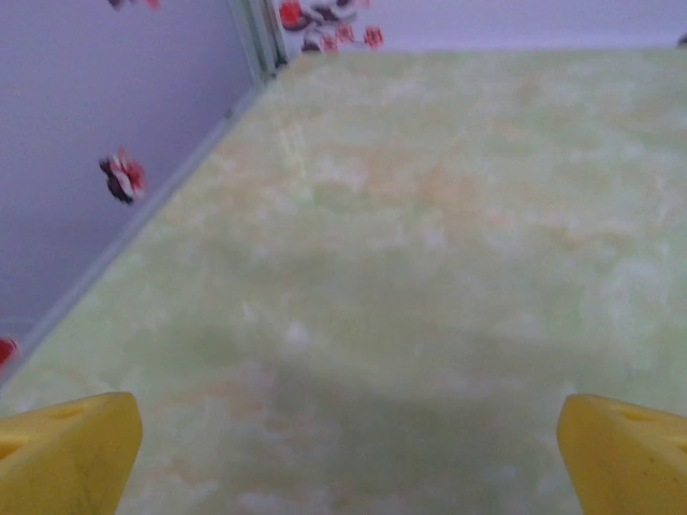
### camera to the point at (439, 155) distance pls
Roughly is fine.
27 centimetres.

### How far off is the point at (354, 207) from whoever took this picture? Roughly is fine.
25 centimetres from the camera.

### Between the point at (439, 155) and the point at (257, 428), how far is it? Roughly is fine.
The distance is about 20 centimetres.

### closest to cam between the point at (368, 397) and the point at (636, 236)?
Going with the point at (368, 397).

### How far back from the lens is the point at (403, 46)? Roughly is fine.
The camera is 43 centimetres from the point at (403, 46).

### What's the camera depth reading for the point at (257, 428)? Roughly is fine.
The point at (257, 428) sits about 17 centimetres away.

